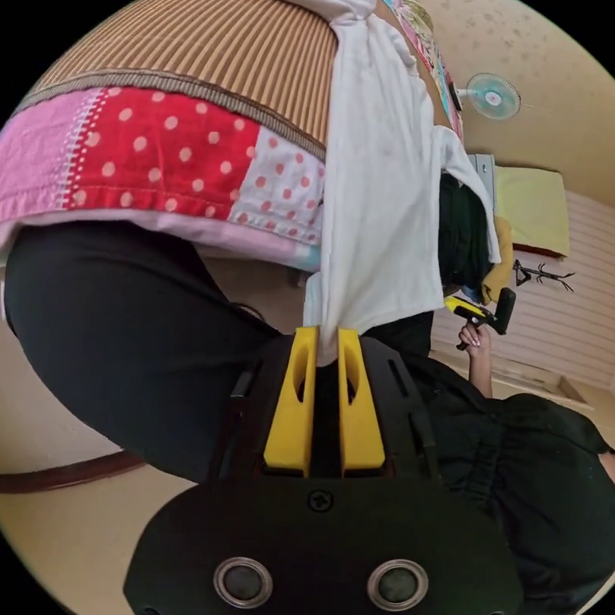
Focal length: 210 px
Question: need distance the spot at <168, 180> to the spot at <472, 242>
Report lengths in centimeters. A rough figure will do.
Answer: 92 cm.

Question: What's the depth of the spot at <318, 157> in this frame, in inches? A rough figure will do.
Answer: 9 in.

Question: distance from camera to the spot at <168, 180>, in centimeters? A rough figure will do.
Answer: 14 cm.

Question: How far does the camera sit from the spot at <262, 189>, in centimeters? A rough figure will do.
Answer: 20 cm.

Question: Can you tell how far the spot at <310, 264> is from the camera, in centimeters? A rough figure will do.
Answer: 35 cm.

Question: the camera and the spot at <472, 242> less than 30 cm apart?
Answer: No.

